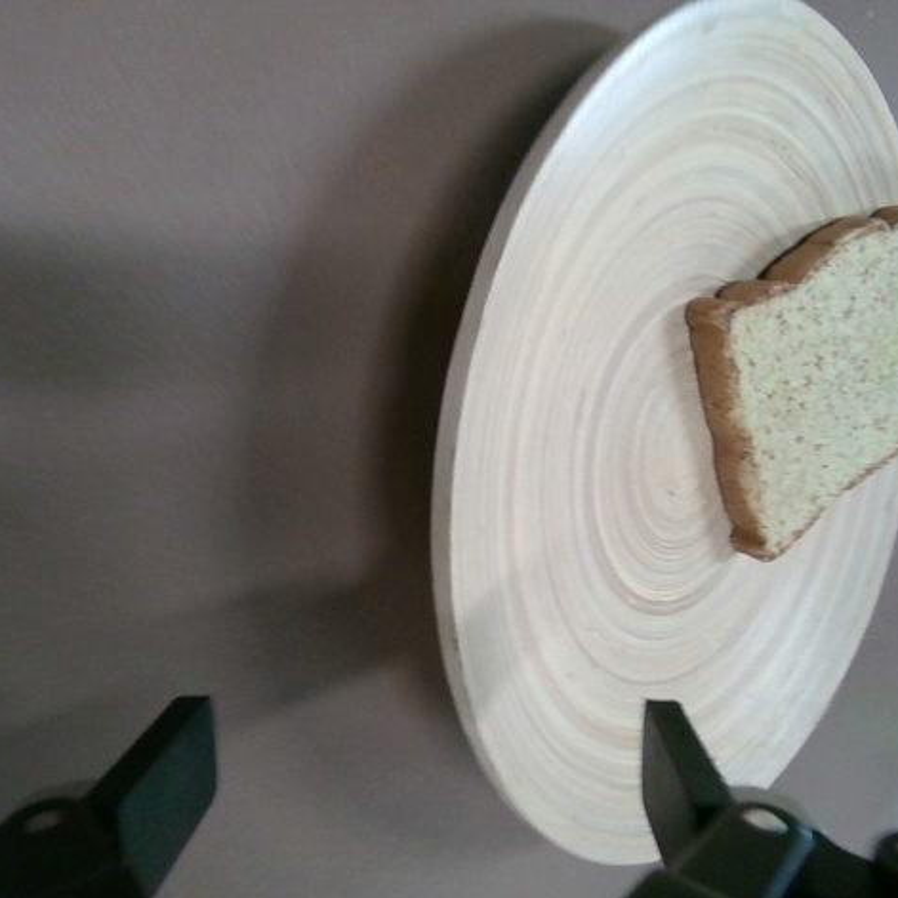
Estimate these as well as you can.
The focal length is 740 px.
(1) Sideways adjustment for the toast located at x=839, y=372 (meters)?
Solution: 0.161 right
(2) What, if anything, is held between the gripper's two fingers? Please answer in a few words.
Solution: Nothing is held.
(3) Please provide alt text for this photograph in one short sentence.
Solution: A slice of bread rests on a round, pale plate with concentric rings, with two dark gripper fingers at the lower edge.
(4) vertical offset of the toast located at x=839, y=372 from the tool axis in the end effector's frame (meters)?
Solution: 0.088 up
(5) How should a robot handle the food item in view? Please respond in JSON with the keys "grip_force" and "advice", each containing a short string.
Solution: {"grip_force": "gentle", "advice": "Grasp the slice lightly across its thickness near the crust, and avoid squeezing or tearing it."}
